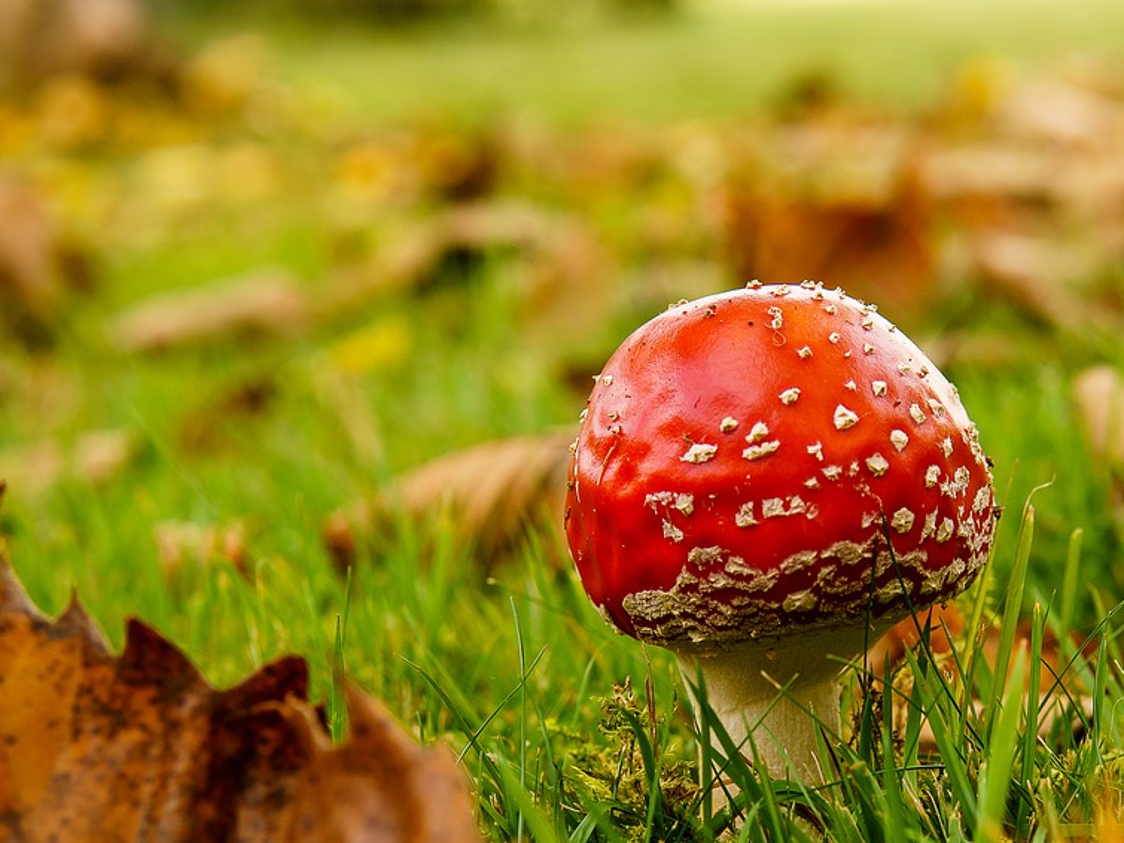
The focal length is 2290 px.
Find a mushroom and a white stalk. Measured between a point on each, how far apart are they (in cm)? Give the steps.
Mushroom: at (774, 501), depth ≈ 33.0 cm
White stalk: at (779, 697), depth ≈ 35.4 cm
Difference across the image ≈ 2.9 cm
Depth difference = 35.4 - 33.0 = 2.4 cm
Total distance = √(difference across the image² + depth difference²) = √(2.9² + 2.4²) = 3.8 cm
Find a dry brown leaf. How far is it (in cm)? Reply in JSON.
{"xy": [468, 496], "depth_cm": 48.1}
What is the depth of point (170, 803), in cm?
29.5
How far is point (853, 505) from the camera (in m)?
0.331
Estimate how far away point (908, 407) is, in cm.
33.8
